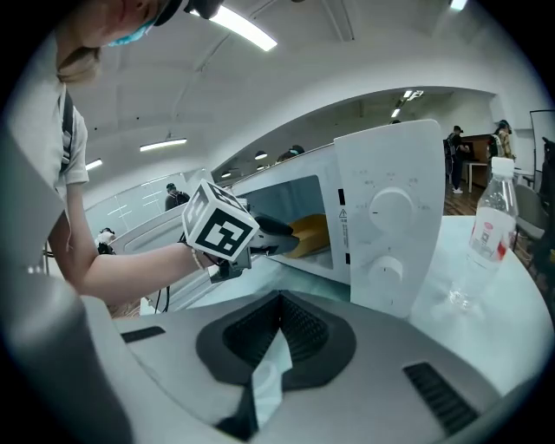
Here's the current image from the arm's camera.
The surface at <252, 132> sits 2871 millimeters from the camera.
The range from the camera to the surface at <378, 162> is 92 millimeters.
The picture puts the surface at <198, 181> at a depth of 3888 millimeters.
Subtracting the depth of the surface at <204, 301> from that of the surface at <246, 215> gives -158 millimeters.
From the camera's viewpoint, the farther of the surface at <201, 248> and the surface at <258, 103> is the surface at <258, 103>.
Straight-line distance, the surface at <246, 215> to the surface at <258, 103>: 3603 millimeters.
